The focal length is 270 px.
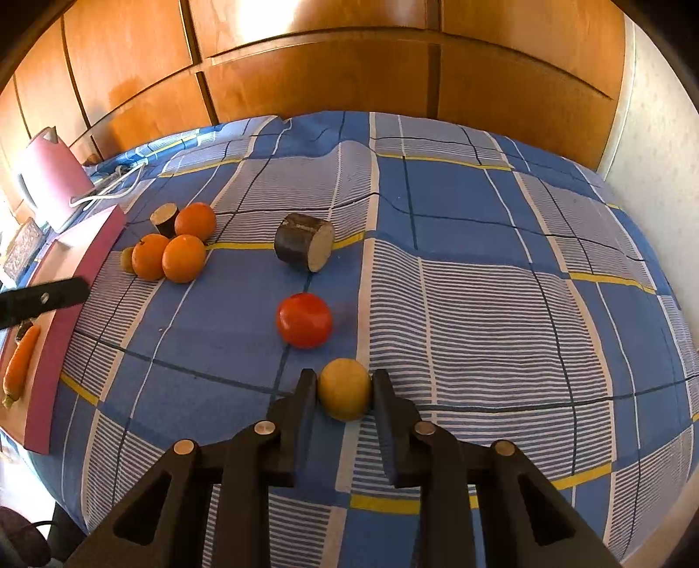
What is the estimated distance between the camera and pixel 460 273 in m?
0.170

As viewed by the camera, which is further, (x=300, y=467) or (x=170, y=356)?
(x=170, y=356)

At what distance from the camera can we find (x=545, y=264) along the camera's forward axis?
0.171 meters

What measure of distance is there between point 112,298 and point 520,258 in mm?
356

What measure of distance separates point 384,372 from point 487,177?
9.98 inches

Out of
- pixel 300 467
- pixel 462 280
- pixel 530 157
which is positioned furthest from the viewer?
pixel 530 157

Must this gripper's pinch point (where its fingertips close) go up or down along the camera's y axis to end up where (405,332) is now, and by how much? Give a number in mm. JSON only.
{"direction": "up", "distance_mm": 22}

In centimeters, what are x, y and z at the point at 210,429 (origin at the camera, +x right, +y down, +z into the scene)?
(-7.0, 6.6, 11.9)

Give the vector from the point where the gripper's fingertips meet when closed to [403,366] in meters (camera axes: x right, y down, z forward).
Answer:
(0.029, -0.006, 0.001)

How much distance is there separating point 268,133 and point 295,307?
30.1cm

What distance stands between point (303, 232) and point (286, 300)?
4.4 centimetres

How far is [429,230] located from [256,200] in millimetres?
163

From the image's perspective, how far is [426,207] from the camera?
0.213m

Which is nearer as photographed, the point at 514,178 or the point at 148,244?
the point at 148,244

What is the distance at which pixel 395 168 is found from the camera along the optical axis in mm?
252

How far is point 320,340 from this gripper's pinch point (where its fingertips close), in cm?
2.4

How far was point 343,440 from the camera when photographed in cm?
11.4

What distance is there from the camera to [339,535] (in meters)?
0.087

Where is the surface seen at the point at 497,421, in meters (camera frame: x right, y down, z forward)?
(0.077, 0.059, 0.110)

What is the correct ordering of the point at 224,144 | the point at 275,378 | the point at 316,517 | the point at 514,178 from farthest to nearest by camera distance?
the point at 224,144
the point at 514,178
the point at 275,378
the point at 316,517

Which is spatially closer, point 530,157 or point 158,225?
point 158,225

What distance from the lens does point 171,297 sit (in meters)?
0.176

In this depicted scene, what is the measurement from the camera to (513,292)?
0.516ft

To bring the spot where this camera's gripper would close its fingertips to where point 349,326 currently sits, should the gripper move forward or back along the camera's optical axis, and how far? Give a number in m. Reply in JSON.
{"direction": "forward", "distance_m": 0.020}

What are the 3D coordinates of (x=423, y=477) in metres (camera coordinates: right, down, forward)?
(0.023, 0.049, 0.062)

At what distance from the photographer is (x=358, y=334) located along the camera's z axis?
5.70 inches

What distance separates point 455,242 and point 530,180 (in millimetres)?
179
